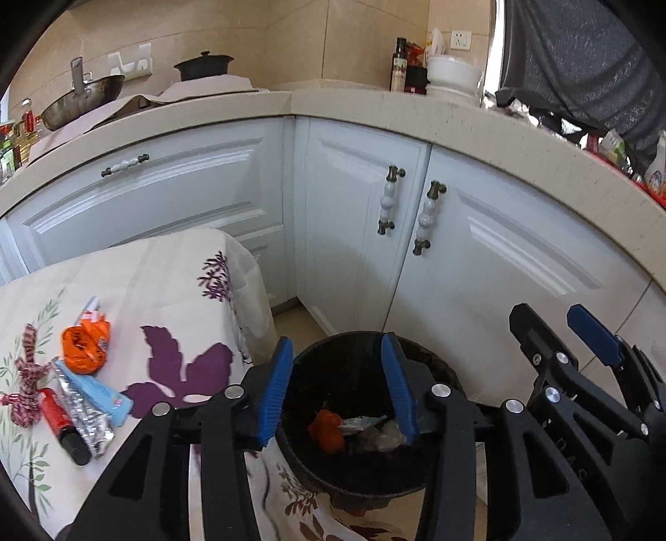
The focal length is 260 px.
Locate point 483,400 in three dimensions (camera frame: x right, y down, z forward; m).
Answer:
(0.259, 0.214, 0.359)

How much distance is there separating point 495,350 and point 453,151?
29.1 cm

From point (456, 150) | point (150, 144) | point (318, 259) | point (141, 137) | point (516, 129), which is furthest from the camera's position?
point (318, 259)

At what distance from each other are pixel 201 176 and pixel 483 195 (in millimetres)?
567

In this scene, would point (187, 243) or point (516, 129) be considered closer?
point (516, 129)

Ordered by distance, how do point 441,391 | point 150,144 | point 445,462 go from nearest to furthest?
point 445,462
point 441,391
point 150,144

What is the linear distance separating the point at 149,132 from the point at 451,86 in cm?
78.5

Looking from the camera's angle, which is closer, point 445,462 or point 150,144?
point 445,462

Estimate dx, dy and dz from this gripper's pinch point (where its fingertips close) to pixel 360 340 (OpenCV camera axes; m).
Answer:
(0.040, 0.066, 0.284)

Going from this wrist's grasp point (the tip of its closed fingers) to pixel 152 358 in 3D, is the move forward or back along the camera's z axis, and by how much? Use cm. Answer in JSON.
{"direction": "forward", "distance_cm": 1.9}

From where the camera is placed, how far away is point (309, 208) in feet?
2.101

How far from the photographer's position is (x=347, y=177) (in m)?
0.479

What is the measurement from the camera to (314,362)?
15.23 inches

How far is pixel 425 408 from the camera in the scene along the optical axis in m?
0.072

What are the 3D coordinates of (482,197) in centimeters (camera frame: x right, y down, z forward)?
(18.5, -10.4, 27.4)

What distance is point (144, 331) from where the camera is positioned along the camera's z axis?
0.548ft

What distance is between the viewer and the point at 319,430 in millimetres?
366

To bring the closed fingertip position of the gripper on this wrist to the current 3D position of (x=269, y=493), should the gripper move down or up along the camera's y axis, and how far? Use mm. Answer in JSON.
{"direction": "down", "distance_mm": 106}

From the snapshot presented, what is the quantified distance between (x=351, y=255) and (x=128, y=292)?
441 mm

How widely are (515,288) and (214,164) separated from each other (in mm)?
631

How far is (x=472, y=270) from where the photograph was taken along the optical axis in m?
0.323

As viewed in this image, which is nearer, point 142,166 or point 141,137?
point 141,137

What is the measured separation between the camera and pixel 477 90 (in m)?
0.531

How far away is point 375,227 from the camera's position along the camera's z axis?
1.515 feet

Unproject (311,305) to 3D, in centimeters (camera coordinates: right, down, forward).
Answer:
(-8.6, 8.9, 86.1)

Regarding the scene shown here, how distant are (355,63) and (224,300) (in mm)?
789

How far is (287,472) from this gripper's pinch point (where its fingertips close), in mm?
192
